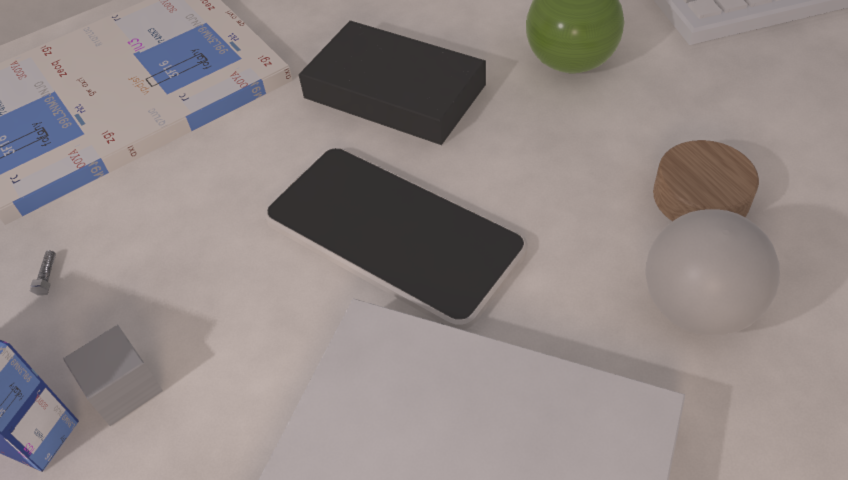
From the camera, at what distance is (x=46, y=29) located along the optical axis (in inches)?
23.59

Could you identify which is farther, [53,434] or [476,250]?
[476,250]

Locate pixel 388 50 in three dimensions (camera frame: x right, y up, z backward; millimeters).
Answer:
(-23, 125, -524)

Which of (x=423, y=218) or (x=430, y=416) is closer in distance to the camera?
(x=430, y=416)

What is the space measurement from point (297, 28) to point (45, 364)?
29.5 cm

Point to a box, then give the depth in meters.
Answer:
[394,81], 0.504 meters

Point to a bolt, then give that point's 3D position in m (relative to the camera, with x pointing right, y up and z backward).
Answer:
(43, 275), at (-0.212, -0.020, -0.442)

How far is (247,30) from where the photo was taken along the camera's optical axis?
562 mm

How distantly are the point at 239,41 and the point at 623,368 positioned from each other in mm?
345

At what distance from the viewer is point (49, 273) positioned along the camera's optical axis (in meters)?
0.446

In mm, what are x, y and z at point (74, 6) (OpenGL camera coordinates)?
(-357, 239, -812)

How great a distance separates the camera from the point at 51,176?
0.483 meters

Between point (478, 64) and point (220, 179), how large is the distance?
0.178m

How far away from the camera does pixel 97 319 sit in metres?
0.430

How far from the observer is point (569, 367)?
1.202ft

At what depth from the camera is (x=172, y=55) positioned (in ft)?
1.803

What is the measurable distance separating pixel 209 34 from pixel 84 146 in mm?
124

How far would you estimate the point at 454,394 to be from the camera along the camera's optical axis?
14.22 inches

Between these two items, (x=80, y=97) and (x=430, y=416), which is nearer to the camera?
(x=430, y=416)
